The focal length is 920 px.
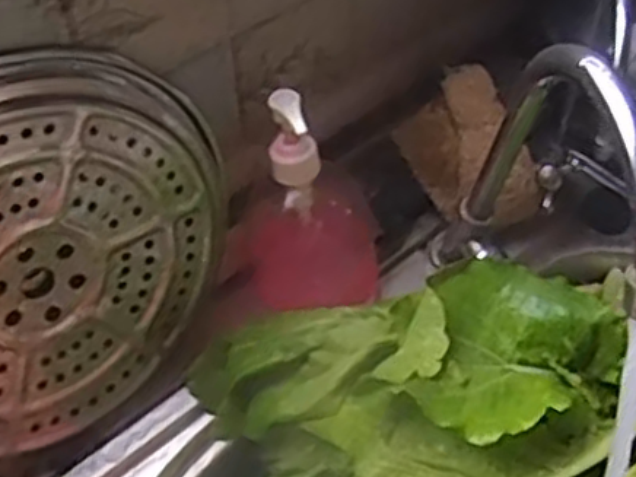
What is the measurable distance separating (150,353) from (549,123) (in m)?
0.344

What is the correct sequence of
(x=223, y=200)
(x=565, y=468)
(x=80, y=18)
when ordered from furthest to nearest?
(x=223, y=200), (x=565, y=468), (x=80, y=18)

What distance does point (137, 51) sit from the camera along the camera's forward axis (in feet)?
1.713

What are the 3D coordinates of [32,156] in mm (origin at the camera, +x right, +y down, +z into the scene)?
(-151, -45, 499)

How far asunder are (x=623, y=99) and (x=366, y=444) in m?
0.259

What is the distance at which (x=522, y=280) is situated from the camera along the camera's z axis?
0.597 meters

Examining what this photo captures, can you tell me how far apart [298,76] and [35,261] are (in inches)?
8.48

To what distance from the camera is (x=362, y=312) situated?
0.599 meters

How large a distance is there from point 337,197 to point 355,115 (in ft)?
0.445

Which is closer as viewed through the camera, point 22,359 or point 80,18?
point 80,18

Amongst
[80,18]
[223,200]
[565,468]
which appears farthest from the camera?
[223,200]

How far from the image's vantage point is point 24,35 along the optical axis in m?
0.469

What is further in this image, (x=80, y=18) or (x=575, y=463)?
(x=575, y=463)

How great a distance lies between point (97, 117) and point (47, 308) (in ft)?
0.388

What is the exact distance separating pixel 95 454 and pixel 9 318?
0.367ft

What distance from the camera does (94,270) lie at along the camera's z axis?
56.1cm

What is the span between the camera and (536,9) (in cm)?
79.3

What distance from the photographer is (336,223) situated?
607mm

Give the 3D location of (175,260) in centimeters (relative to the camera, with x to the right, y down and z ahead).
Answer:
(-8.9, 1.2, 59.2)

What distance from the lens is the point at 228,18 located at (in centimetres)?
56.0

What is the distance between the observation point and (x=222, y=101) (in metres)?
0.595

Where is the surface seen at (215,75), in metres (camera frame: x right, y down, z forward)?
(-0.064, -0.104, 0.578)
